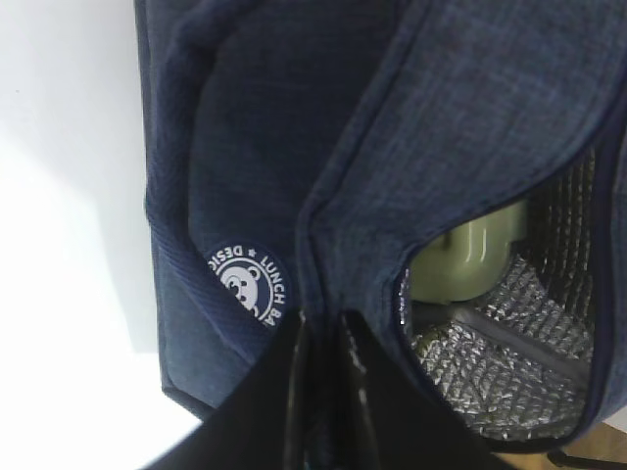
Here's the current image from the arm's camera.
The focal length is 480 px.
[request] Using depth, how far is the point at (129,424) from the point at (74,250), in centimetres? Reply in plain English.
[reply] In the real scene, the point at (129,424) and the point at (74,250) are separated by 8.2 centimetres, point to point.
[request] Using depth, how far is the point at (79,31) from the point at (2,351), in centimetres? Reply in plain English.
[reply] In the real scene, the point at (79,31) and the point at (2,351) are separated by 12.4 centimetres, point to point.
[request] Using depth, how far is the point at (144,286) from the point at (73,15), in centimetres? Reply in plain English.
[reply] In the real scene, the point at (144,286) and the point at (73,15) are separated by 10.6 centimetres, point to point.
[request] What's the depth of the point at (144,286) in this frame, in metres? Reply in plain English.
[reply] The point at (144,286) is at a depth of 0.203 metres.
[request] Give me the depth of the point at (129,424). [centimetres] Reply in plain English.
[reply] The estimated depth of the point at (129,424) from the camera is 21.3 centimetres.
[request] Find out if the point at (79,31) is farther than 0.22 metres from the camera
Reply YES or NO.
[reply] NO.
